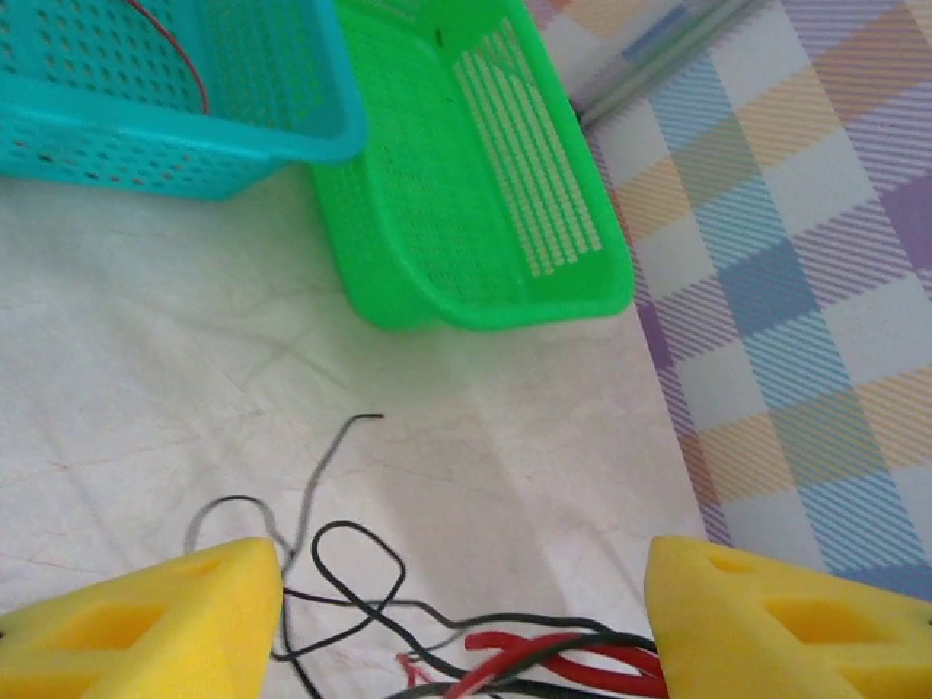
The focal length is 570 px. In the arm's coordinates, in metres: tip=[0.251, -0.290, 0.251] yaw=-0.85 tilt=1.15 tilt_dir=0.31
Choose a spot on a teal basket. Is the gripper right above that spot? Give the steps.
Teal basket: at (102, 109)
Where the gripper would land: (93, 643)
Offset right in the picture ~ -0.074 m
Offset up in the picture ~ 0.172 m
Picture right, in the arm's axes = (cos(yaw), sin(yaw)) = (cos(-0.85), sin(-0.85)) = (0.660, -0.751)
Picture up, in the arm's axes = (-sin(yaw), cos(yaw)) = (0.751, 0.660)
Move = offset right * picture right + offset up * picture up = -0.074 * (0.660, -0.751) + 0.172 * (0.751, 0.660) = (0.080, 0.169) m
New position = tip + move = (0.251, -0.290) + (0.080, 0.169) = (0.331, -0.121) m
Length of the move = sqrt(0.080**2 + 0.169**2) = 0.187 m
Lined up (within 0.02 m)? 0.187 >= 0.02, so no
